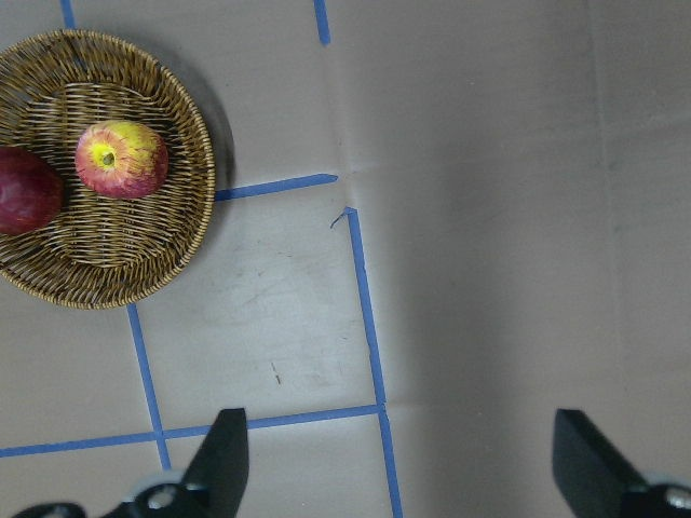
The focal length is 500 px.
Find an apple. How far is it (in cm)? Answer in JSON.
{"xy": [120, 160], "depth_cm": 41.1}
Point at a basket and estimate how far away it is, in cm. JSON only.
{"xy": [109, 287], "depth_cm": 47.8}
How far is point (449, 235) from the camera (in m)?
0.475
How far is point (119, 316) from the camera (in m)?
0.505
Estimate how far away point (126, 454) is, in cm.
52.5
